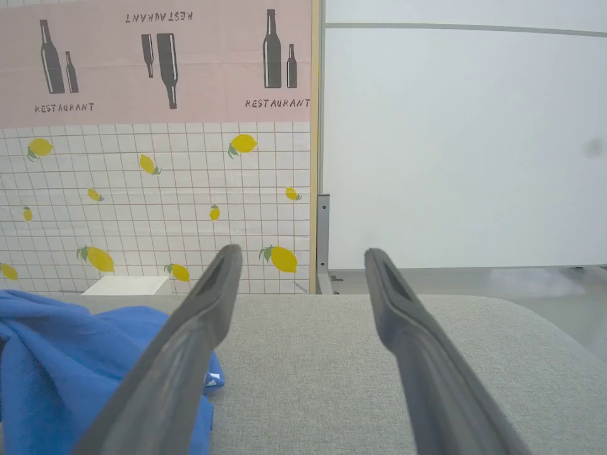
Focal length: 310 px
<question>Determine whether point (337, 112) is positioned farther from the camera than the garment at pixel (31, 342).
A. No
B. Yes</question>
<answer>B</answer>
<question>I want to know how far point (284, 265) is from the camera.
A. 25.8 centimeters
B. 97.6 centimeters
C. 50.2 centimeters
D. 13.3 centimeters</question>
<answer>B</answer>
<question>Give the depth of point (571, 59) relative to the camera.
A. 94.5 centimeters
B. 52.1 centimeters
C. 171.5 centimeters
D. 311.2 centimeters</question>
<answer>A</answer>
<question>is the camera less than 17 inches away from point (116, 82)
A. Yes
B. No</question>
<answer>B</answer>
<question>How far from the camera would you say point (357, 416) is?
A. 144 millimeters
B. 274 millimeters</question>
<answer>B</answer>
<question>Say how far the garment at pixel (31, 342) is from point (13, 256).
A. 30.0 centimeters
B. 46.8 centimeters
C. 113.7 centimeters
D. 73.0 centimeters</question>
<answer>C</answer>
